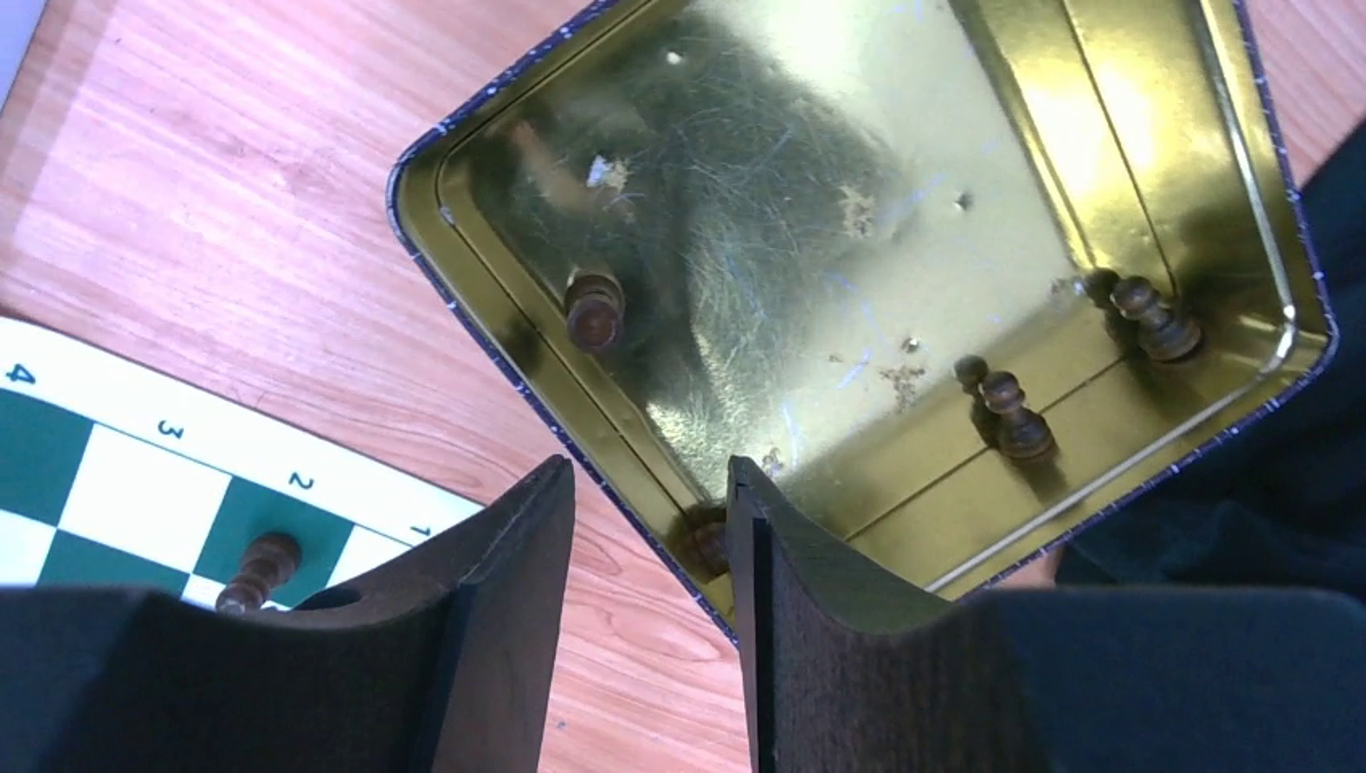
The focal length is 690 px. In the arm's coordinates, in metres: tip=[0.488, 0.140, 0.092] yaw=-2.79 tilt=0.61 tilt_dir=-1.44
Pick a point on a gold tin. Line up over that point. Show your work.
Gold tin: at (856, 181)
Going straight down, the gripper lands at: (626, 392)
Error right in the picture ≈ 0.065 m
Error up in the picture ≈ 0.061 m
Picture right, in the arm's axes = (cos(yaw), sin(yaw)) = (cos(-2.79), sin(-2.79)) = (-0.939, -0.344)
Picture up, in the arm's axes = (-sin(yaw), cos(yaw)) = (0.344, -0.939)
Move = error right × picture right + error up × picture up = 0.065 × (-0.939, -0.344) + 0.061 × (0.344, -0.939) = (-0.040, -0.080) m
New position = tip + move = (0.488, 0.140) + (-0.040, -0.080) = (0.448, 0.060) m
Length of the move = √((-0.040)² + (-0.080)²) = 0.089 m
Already lined up (within 0.02 m)? 0.089 ≥ 0.02, so no
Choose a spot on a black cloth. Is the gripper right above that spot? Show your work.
Black cloth: at (1254, 519)
Going straight down, the gripper lands at: (626, 392)
Error right in the picture ≈ 0.191 m
Error up in the picture ≈ -0.038 m
Picture right, in the arm's axes = (cos(yaw), sin(yaw)) = (cos(-2.79), sin(-2.79)) = (-0.939, -0.344)
Picture up, in the arm's axes = (-sin(yaw), cos(yaw)) = (0.344, -0.939)
Move = error right × picture right + error up × picture up = 0.191 × (-0.939, -0.344) + (-0.038) × (0.344, -0.939) = (-0.192, -0.030) m
New position = tip + move = (0.488, 0.140) + (-0.192, -0.030) = (0.296, 0.110) m
Length of the move = √((-0.192)² + (-0.030)²) = 0.194 m
Lined up (within 0.02 m)? 0.194 ≥ 0.02, so no
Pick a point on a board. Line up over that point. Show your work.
Board: at (153, 474)
Going straight down, the gripper lands at: (626, 392)
Error right in the picture ≈ -0.138 m
Error up in the picture ≈ -0.021 m
Picture right, in the arm's axes = (cos(yaw), sin(yaw)) = (cos(-2.79), sin(-2.79)) = (-0.939, -0.344)
Picture up, in the arm's axes = (-sin(yaw), cos(yaw)) = (0.344, -0.939)
Move = error right × picture right + error up × picture up = -0.138 × (-0.939, -0.344) + (-0.021) × (0.344, -0.939) = (0.122, 0.067) m
New position = tip + move = (0.488, 0.140) + (0.122, 0.067) = (0.610, 0.207) m
Length of the move = √(0.122² + 0.067²) = 0.139 m
Already lined up (within 0.02 m)? 0.139 ≥ 0.02, so no
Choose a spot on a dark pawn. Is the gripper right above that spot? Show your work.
Dark pawn: at (1168, 330)
Going straight down, the gripper lands at: (626, 392)
Error right in the picture ≈ 0.159 m
Error up in the picture ≈ 0.019 m
Picture right, in the arm's axes = (cos(yaw), sin(yaw)) = (cos(-2.79), sin(-2.79)) = (-0.939, -0.344)
Picture up, in the arm's axes = (-sin(yaw), cos(yaw)) = (0.344, -0.939)
Move = error right × picture right + error up × picture up = 0.159 × (-0.939, -0.344) + 0.019 × (0.344, -0.939) = (-0.143, -0.073) m
New position = tip + move = (0.488, 0.140) + (-0.143, -0.073) = (0.345, 0.067) m
Length of the move = √((-0.143)² + (-0.073)²) = 0.161 m
Lined up (within 0.02 m)? 0.161 ≥ 0.02, so no
